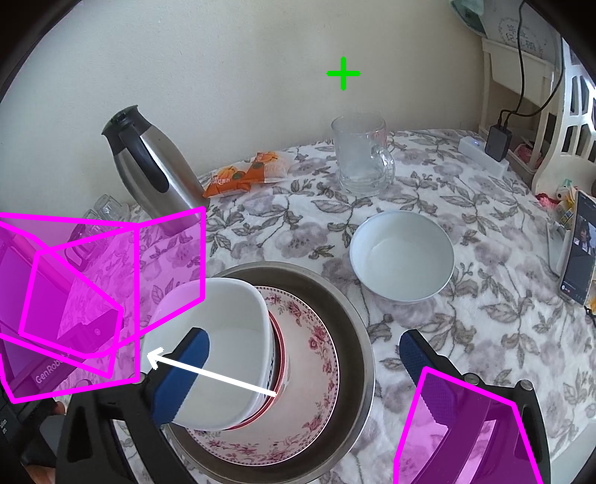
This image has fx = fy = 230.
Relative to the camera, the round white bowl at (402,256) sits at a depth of 0.25 metres.
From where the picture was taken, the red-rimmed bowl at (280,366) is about 0.15 metres away.
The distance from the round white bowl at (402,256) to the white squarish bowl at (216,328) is 0.21 metres.
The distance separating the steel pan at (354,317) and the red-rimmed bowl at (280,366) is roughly 0.08 metres.
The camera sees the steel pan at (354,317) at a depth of 0.19 metres.
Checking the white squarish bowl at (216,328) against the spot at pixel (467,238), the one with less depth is the white squarish bowl at (216,328).
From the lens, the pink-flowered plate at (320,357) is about 0.20 metres away.
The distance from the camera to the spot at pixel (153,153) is 0.29 metres.
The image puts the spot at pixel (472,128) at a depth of 0.44 metres.
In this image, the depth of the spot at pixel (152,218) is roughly 0.39 metres.
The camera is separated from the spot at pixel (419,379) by 0.08 metres.
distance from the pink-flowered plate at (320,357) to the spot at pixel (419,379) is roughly 0.13 metres
